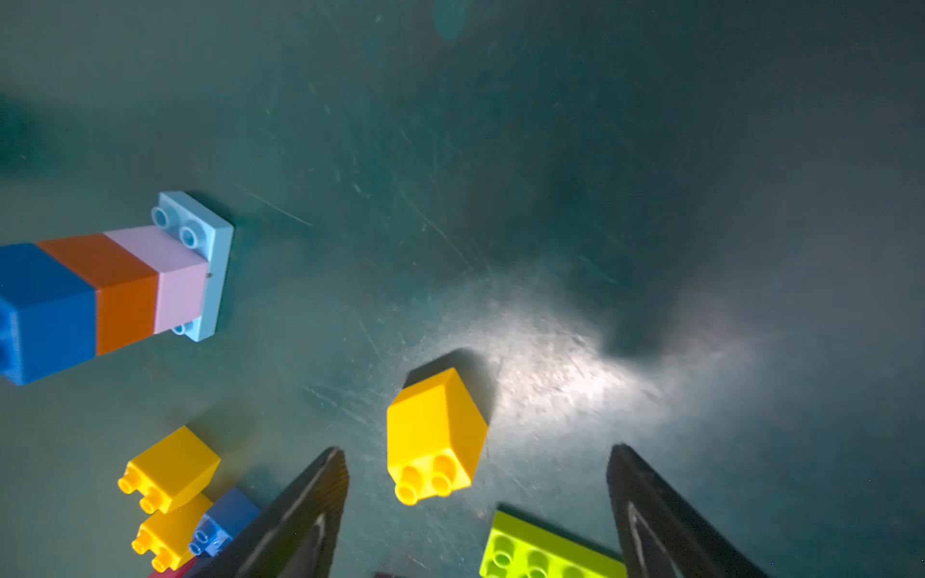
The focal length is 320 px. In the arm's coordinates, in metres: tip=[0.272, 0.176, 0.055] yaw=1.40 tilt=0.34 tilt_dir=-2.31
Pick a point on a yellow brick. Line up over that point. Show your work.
Yellow brick: at (435, 435)
Spot straight below the gripper: (498, 384)
Gap right in the image ≈ -0.018 m
Gap up in the image ≈ -0.008 m
Image right, in the arm's axes = (cos(yaw), sin(yaw)) = (cos(1.40), sin(1.40)) = (0.170, 0.985)
Image up, in the arm's axes = (-sin(yaw), cos(yaw)) = (-0.985, 0.170)
Move = gap right × image right + gap up × image up = -0.018 × (0.170, 0.985) + (-0.008) × (-0.985, 0.170) = (0.005, -0.019) m
New position = tip + move = (0.272, 0.176) + (0.005, -0.019) = (0.277, 0.157) m
Length of the move = √(0.005² + (-0.019)²) = 0.01965 m
Lined up before the move (within 0.02 m)? 0.01965 < 0.02, so yes
